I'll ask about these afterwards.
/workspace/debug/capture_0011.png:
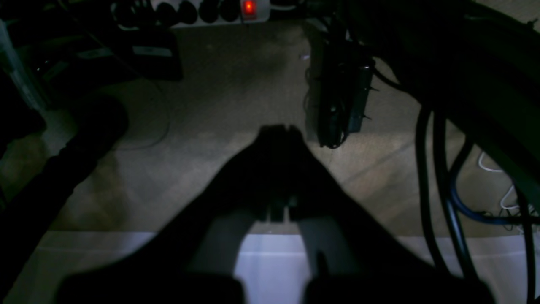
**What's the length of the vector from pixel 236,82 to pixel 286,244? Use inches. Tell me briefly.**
Around 29.8 inches.

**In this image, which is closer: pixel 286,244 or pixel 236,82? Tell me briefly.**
Looks like pixel 236,82.

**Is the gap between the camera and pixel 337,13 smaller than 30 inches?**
Yes

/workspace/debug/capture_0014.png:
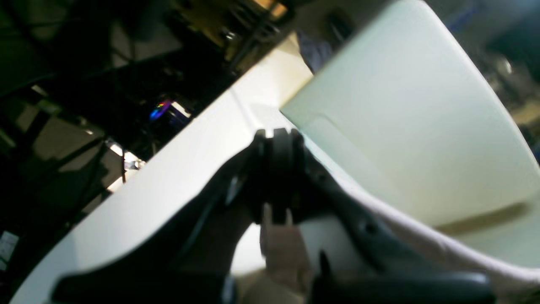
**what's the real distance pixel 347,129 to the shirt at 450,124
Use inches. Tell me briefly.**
Roughly 10.5 inches.

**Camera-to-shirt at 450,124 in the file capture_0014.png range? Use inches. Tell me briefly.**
Roughly 24.2 inches.

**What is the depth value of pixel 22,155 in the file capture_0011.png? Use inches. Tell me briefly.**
Somewhere near 33.8 inches.

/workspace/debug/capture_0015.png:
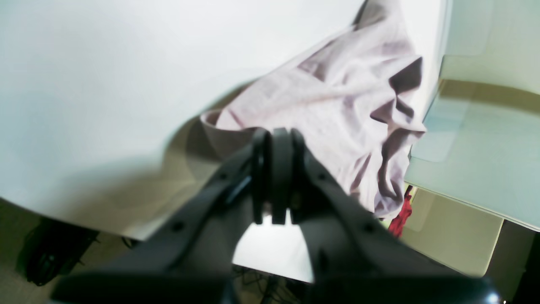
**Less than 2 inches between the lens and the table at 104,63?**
No

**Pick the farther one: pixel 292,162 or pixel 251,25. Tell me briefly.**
Pixel 251,25 is further.

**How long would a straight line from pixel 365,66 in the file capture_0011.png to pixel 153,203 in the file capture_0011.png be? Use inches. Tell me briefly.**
Close to 38.4 inches.

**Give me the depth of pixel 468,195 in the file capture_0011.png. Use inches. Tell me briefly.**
Depth: 37.5 inches.

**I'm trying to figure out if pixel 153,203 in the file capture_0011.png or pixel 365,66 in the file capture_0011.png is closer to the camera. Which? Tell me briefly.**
The nearer one is pixel 365,66 in the file capture_0011.png.

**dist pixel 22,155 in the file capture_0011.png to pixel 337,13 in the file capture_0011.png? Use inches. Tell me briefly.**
Looks like 47.1 inches.

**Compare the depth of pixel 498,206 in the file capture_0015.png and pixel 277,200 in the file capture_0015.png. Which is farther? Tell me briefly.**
The more distant is pixel 498,206 in the file capture_0015.png.

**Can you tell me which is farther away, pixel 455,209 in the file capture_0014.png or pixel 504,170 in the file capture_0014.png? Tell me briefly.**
Pixel 455,209 in the file capture_0014.png lies farther out.

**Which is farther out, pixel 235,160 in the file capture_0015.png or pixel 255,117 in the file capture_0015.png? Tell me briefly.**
That's pixel 255,117 in the file capture_0015.png.

